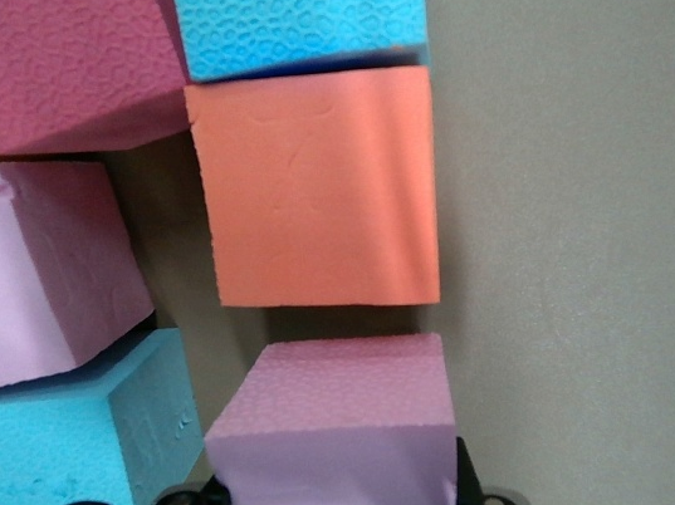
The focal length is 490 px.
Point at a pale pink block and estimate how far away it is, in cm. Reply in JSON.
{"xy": [332, 447], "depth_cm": 11.5}
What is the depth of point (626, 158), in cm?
17.0
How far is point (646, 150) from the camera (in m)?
0.17
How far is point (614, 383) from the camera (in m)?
0.19
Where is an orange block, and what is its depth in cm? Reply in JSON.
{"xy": [318, 162], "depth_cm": 12.3}
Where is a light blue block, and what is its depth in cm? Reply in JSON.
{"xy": [253, 30], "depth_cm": 11.4}
